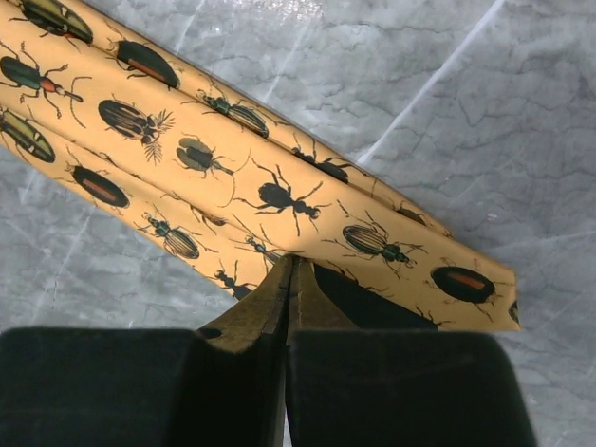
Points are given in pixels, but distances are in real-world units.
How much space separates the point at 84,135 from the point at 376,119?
108mm

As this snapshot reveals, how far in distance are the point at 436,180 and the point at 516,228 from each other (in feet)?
0.112

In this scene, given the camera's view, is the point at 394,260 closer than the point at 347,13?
No

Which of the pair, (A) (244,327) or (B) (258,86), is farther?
(B) (258,86)

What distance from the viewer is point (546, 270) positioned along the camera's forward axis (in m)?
0.135

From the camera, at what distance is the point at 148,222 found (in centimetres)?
15.6

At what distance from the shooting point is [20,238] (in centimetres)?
17.7

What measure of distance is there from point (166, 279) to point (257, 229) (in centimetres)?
5.7

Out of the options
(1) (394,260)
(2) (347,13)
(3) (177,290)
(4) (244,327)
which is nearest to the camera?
(4) (244,327)

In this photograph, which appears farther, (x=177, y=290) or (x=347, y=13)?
(x=177, y=290)

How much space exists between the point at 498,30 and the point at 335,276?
97 millimetres

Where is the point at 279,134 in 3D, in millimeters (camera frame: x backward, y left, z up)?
(-132, 6, 32)

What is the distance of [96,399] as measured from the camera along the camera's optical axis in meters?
0.031

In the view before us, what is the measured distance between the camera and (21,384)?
0.032 meters

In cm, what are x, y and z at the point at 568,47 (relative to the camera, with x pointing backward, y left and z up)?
(-10.7, -8.0, 5.2)

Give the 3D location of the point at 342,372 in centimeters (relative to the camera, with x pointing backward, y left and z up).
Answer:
(-3.2, -0.4, -1.3)

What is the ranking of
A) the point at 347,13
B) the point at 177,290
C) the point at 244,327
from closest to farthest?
the point at 244,327, the point at 347,13, the point at 177,290

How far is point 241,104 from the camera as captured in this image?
130 millimetres

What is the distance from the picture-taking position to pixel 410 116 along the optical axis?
0.404ft

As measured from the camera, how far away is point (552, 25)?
0.106m

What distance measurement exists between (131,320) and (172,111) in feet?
0.354

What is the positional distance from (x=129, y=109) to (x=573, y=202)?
15.8 cm

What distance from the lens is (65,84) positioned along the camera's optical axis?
0.442 ft
